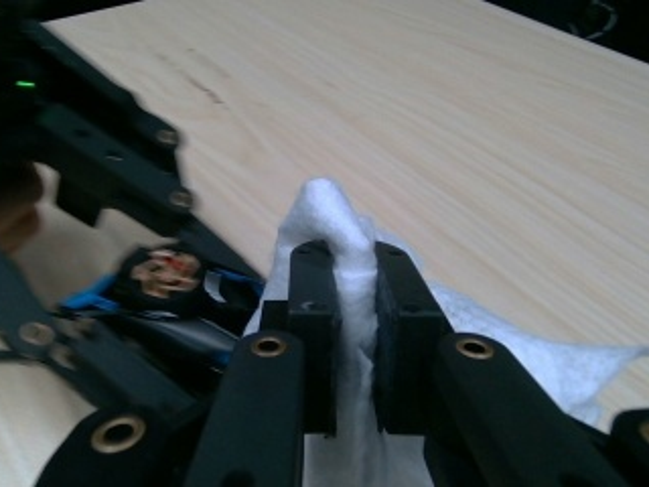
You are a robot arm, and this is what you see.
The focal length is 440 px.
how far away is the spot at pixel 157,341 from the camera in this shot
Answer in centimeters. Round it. I'd say 13 cm.
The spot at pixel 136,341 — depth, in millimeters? The spot at pixel 136,341 sits about 126 mm away.
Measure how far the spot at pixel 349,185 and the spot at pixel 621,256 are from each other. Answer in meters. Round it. They're about 0.15 m apart.
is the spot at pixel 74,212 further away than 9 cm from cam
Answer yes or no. Yes.
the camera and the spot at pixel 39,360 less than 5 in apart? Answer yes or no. Yes.
